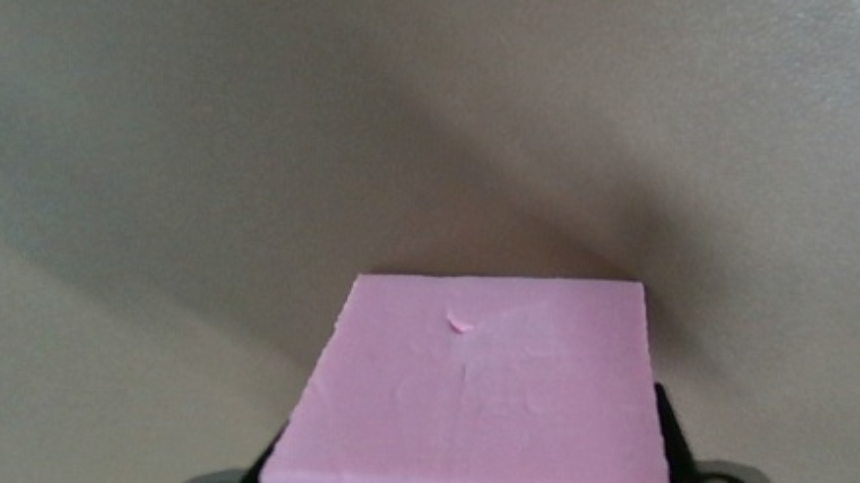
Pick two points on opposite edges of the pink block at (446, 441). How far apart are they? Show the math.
Real size ≈ 6.0 cm
Edges: (279, 441), (660, 441)
Size in pixels = 660 - 279 = 381 px
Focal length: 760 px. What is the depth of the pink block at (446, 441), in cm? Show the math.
Distance from the camera = focal length × real size / size in pixels = 760 × 6.0 / 381 = 12.0 cm
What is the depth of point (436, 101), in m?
0.15
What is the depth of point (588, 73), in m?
0.15
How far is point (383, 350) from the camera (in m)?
0.14
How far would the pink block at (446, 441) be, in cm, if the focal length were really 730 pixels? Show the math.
Distance from the camera = focal length × real size / size in pixels = 730 × 6.0 / 381 = 11.5 cm
